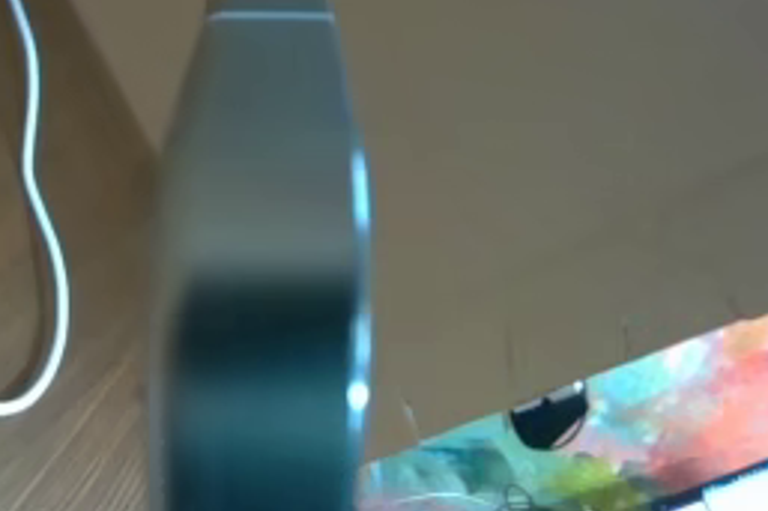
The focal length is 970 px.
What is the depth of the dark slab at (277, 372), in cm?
5.2
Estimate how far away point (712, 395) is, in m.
2.510
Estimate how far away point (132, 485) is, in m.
0.718
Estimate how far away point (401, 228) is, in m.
0.956
